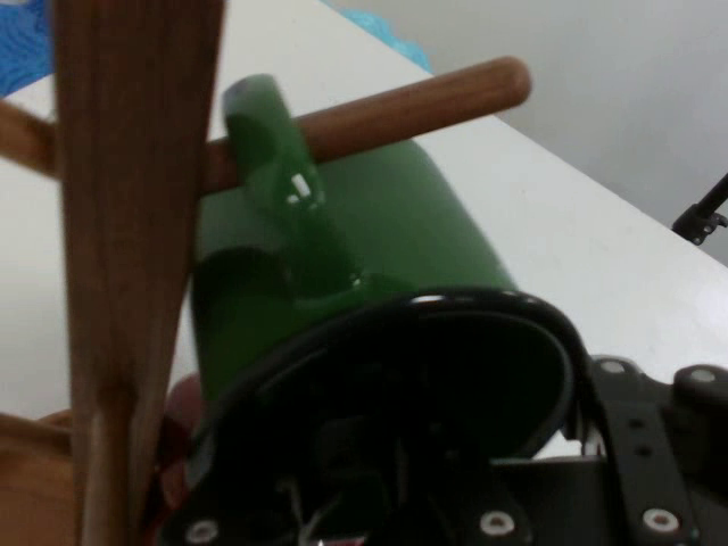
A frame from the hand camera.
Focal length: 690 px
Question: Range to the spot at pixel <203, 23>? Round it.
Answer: around 9 cm

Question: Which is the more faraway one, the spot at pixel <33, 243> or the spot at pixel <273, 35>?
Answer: the spot at pixel <273, 35>

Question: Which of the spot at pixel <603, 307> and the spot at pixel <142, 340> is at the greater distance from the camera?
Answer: the spot at pixel <603, 307>

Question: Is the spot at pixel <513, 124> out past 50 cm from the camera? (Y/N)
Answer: Y

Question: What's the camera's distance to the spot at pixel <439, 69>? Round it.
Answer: around 107 cm

